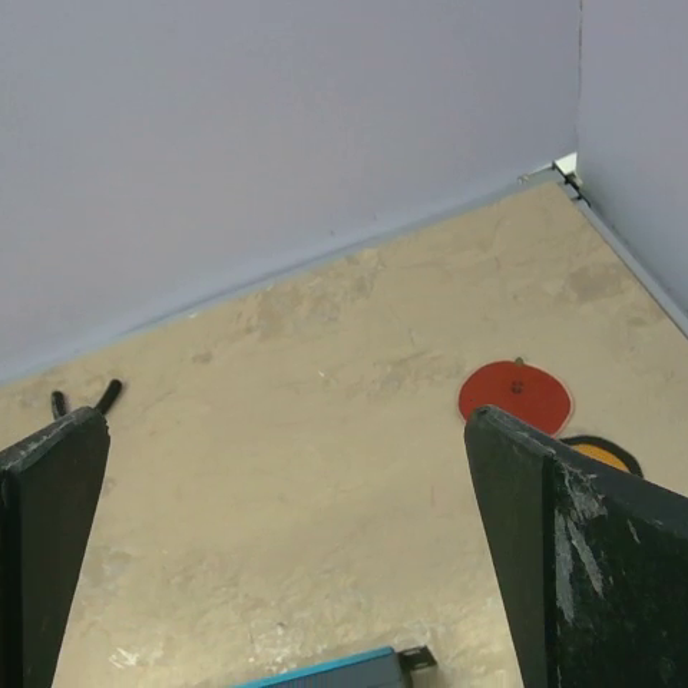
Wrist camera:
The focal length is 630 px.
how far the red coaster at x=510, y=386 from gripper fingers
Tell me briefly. approx 40.2 cm
